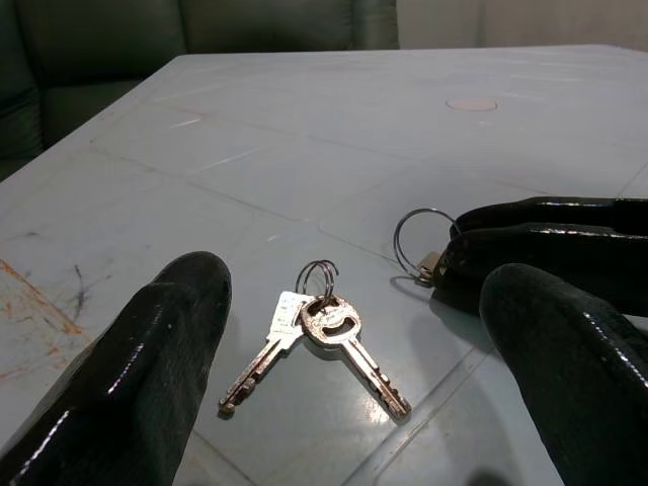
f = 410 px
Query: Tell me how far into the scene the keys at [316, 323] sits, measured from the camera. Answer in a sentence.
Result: It's roughly 5.9 in from the lens.
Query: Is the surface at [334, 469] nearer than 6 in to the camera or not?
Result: Yes
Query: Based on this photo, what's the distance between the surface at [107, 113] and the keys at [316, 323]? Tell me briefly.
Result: About 15.7 in.
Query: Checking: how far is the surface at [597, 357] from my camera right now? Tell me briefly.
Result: Around 2.5 in.
